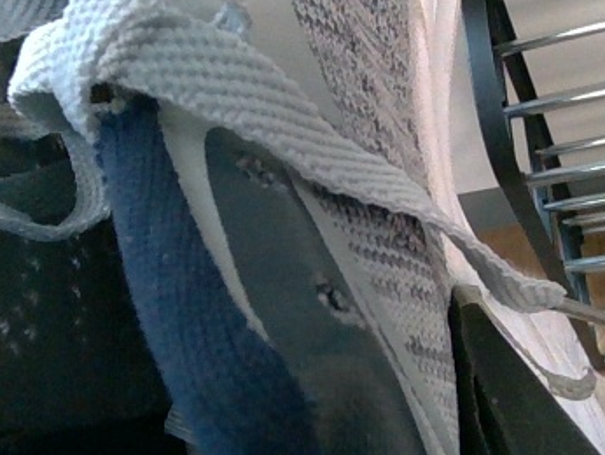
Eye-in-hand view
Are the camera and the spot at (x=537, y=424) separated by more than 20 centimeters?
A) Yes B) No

B

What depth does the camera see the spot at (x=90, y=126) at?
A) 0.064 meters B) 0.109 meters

A

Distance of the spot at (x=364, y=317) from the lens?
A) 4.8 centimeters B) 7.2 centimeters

B

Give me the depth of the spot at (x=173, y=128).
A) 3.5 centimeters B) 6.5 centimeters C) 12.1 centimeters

B

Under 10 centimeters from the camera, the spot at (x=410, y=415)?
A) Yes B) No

A

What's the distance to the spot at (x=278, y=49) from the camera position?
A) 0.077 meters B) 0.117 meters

A

